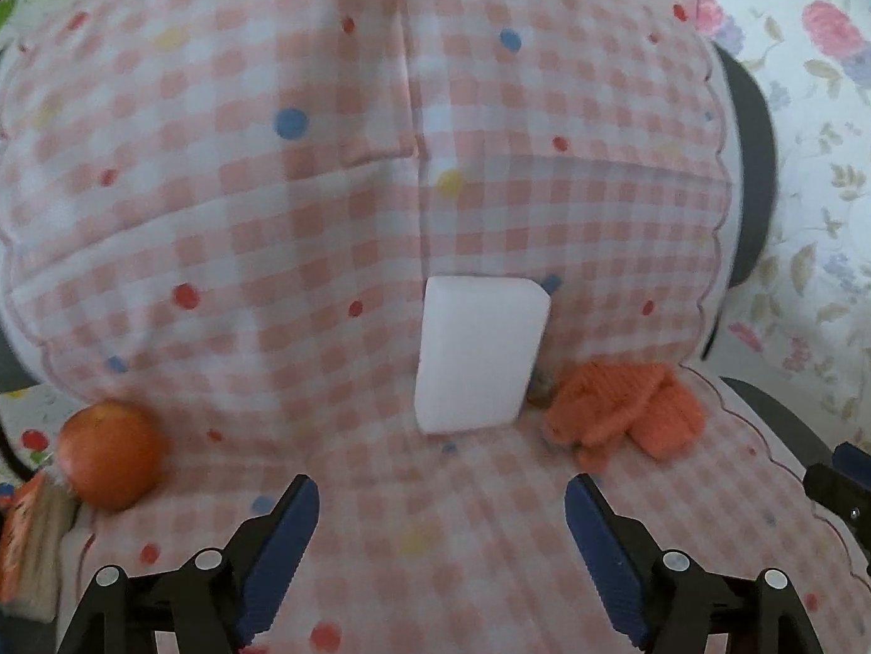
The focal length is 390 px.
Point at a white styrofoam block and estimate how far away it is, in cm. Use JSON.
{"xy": [483, 328], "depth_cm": 21.7}
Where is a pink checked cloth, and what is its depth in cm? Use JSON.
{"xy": [235, 163], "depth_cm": 13.7}
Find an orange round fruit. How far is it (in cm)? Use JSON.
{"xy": [109, 450], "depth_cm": 17.9}
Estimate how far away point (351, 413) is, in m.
0.261
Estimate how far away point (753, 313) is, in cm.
46.5
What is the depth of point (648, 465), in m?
0.249
